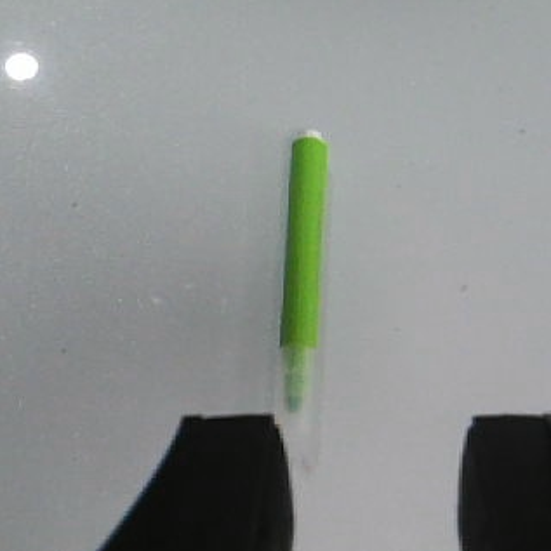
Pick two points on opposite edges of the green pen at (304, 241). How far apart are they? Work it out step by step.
True span ≈ 13.7 cm
Edge pixels: (295, 443), (309, 130)
Span in the image = sqrt((309 - 295)^2 + (443 - 130)^2) = 313 px
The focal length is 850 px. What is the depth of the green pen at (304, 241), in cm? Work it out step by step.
Depth = focal length * true span / span in the image = 850 * 13.7 / 313 = 37.2 cm
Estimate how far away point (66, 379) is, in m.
0.342
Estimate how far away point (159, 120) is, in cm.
38.1
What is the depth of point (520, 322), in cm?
37.8
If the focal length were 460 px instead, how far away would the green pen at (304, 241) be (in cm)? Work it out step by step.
Depth = focal length * true span / span in the image = 460 * 13.7 / 313 = 20.1 cm
